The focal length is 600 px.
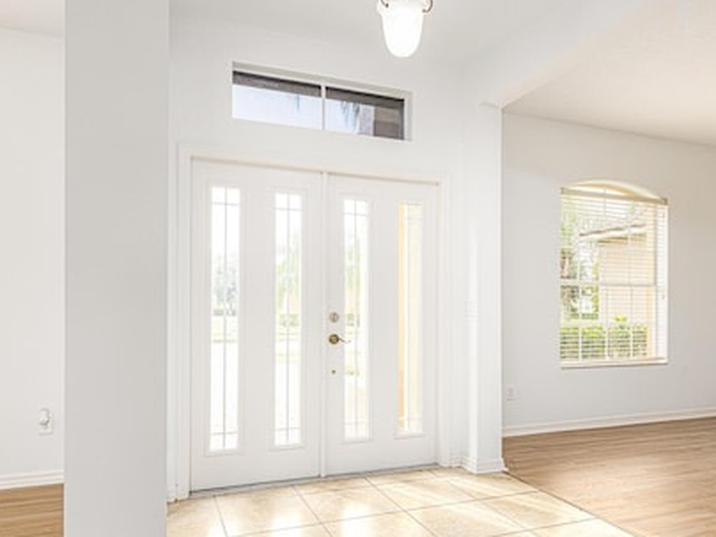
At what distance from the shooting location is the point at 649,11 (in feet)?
9.46

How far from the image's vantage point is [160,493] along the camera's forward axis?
1.57 meters

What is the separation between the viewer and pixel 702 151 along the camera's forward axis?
6262mm

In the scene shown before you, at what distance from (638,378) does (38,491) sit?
5197mm

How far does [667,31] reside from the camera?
145 inches

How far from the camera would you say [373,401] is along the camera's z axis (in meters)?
4.29

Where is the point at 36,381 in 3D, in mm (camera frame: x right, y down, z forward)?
(-2101, 745, 4149)

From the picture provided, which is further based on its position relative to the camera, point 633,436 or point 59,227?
point 633,436

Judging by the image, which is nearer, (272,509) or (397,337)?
(272,509)

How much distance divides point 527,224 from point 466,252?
1.33 m

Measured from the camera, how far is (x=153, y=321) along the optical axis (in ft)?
5.17

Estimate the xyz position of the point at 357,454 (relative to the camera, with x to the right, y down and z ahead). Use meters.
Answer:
(0.00, 1.31, 4.24)

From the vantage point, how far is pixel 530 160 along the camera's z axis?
551 cm

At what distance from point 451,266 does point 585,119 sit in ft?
7.64

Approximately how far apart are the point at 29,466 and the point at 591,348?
4754 mm

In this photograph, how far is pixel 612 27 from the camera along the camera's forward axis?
10.1ft

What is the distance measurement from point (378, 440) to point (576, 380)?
234 centimetres

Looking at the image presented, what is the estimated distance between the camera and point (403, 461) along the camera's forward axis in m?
4.35

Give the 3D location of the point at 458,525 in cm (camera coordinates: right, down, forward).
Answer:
(55, 139, 324)

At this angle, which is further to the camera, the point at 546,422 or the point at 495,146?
the point at 546,422

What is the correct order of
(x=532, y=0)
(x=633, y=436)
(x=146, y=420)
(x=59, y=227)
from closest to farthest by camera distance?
(x=146, y=420) < (x=532, y=0) < (x=59, y=227) < (x=633, y=436)

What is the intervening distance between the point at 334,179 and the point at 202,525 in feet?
7.56

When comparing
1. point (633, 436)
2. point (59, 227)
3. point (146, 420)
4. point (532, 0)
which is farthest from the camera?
point (633, 436)
